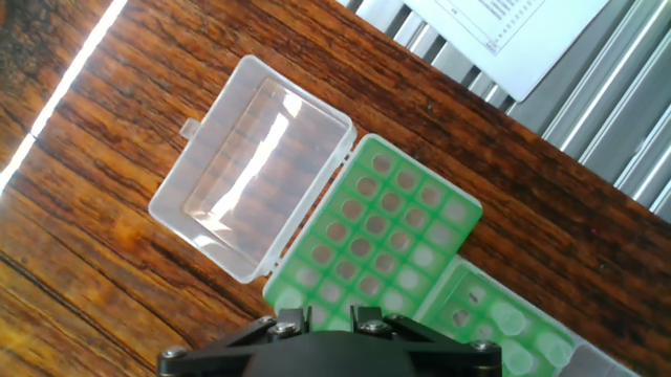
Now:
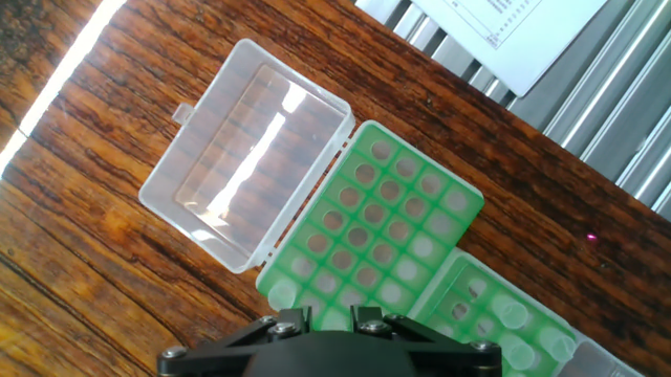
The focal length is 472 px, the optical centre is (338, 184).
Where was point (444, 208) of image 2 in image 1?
[443, 219]
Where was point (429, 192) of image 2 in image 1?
[429, 203]
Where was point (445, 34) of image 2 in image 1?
[444, 40]
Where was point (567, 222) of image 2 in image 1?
[567, 224]
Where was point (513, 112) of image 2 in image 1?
[512, 117]
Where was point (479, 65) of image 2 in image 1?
[479, 71]
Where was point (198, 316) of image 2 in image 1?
[207, 320]
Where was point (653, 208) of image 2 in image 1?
[651, 209]
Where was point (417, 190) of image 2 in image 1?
[417, 201]
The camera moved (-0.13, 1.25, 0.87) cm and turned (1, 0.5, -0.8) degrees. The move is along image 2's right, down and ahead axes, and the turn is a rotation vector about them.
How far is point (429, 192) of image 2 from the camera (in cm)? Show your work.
Match in image 1: (429, 203)
Lens distortion: small
With the camera's turn undone = (429, 203) rotated by (-1, -0.5, 0.8) degrees = (424, 212)
Disparity in y = 212 − 192 = 20 px
Pixels from centre = 212 − 184 = 28 px
Depth = (focal length × move down − pixels from centre × move ahead) ÷ disparity = (472 × 1.25 − 28 × 0.87) ÷ 20 = (590 − 24.36) ÷ 20 = 565.64 ÷ 20 = 28.3 cm
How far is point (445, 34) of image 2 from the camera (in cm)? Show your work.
Match in image 1: (444, 40)
Lens distortion: small
With the camera's turn undone = (444, 40) rotated by (-1, -0.5, 0.8) degrees = (441, 51)
Disparity in y = 51 − 34 = 17 px
Pixels from centre = 51 − 184 = -133 px
Depth = (focal length × move down − pixels from centre × move ahead) ÷ disparity = (472 × 1.25 − (-133) × 0.87) ÷ 17 = (590 − (-115.71)) ÷ 17 = 705.71 ÷ 17 = 41.5 cm
